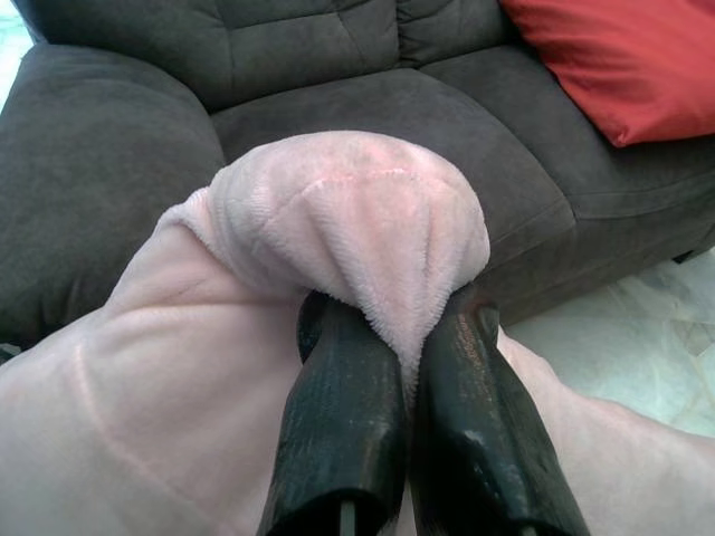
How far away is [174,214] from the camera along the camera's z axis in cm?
12.4

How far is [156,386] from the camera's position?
0.365 feet

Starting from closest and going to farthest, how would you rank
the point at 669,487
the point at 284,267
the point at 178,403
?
the point at 284,267 → the point at 178,403 → the point at 669,487

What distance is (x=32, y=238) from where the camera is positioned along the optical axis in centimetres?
39.6

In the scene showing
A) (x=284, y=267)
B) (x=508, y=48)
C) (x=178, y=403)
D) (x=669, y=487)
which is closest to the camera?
(x=284, y=267)

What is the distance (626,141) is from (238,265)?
2.517 ft

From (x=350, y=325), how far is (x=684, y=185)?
0.931 m

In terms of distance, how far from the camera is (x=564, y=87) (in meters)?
0.835

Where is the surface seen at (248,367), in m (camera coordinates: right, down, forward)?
(-0.028, 0.026, 0.113)

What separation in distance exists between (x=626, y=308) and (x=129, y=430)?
115.4 centimetres

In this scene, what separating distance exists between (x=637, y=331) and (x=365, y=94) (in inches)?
30.54

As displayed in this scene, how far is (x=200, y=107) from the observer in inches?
31.50

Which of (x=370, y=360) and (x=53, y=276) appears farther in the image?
(x=53, y=276)

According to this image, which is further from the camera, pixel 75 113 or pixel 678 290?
pixel 678 290

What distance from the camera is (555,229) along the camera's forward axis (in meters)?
0.691

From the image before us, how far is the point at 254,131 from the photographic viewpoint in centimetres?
77.4

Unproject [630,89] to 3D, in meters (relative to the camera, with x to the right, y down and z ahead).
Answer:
(0.441, -0.285, 0.743)

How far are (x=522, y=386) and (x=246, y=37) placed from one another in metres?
0.903

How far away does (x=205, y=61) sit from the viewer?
0.807 metres

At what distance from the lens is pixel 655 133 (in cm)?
70.8

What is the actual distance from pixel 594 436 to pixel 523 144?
0.678 metres

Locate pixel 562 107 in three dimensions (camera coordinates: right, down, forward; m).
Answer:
(0.356, -0.276, 0.803)

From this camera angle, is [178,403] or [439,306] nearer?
[439,306]
